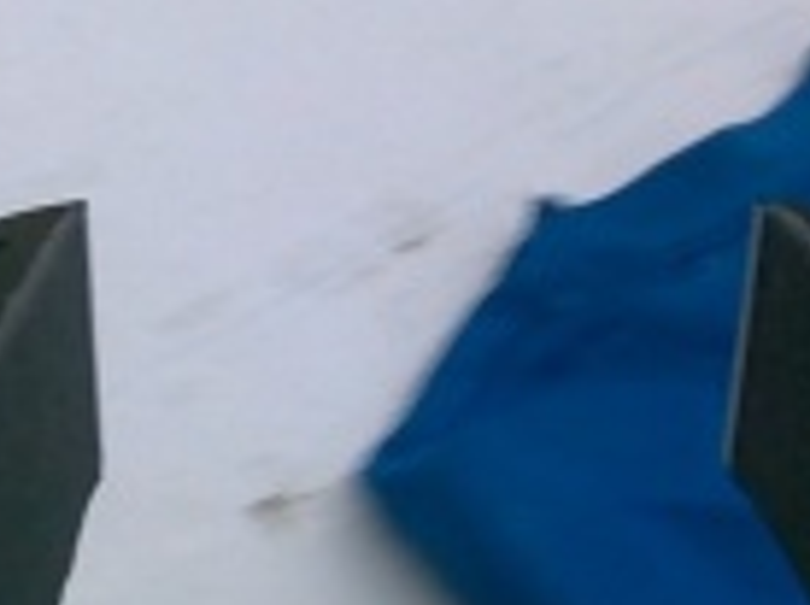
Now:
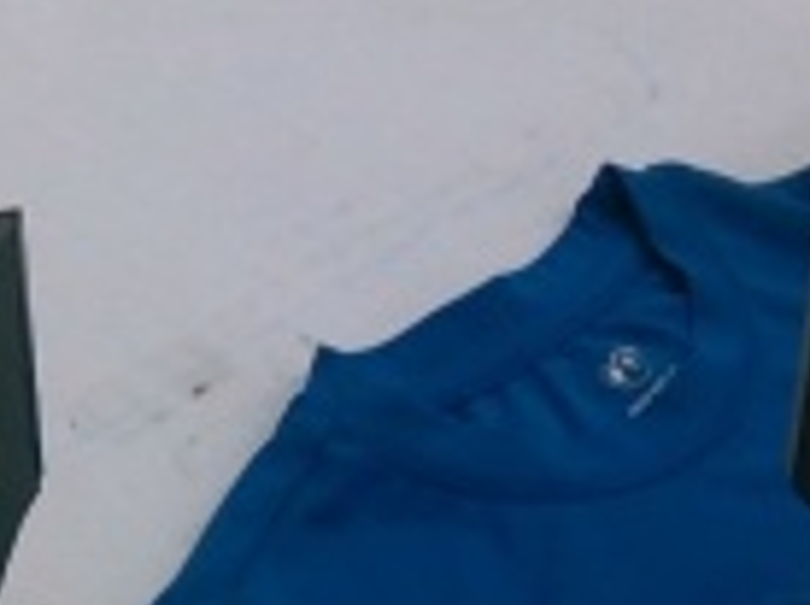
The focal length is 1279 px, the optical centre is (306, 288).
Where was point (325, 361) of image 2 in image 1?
[546, 213]
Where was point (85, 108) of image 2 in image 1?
out of view
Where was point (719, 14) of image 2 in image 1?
out of view
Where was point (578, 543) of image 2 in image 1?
out of view
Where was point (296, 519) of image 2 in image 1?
[517, 371]
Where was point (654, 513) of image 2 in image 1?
out of view
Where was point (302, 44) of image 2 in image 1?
out of view
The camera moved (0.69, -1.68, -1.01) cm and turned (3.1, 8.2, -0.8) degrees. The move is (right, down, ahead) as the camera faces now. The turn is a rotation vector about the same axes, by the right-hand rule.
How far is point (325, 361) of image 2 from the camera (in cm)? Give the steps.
Match in image 1: (546, 213)
Lens distortion: small
With the camera's turn undone = (546, 213) rotated by (-3.1, -8.2, 0.8) degrees = (360, 285)
Shift in y = 285 - 361 = -76 px
Pixels from centre = 285 - 288 = -3 px
Depth = (focal length * move down - pixels from centre * move ahead) / shift = (1279 * (-1.68) - (-3) * (-1.01)) / (-76) = (-2148.72 - 3.03) / (-76) = -2151.75 / (-76) = 28.3 cm
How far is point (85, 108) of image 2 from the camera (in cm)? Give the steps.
Match in image 1: out of view, so can't triangulate
Estimated depth ~ 36.7 cm
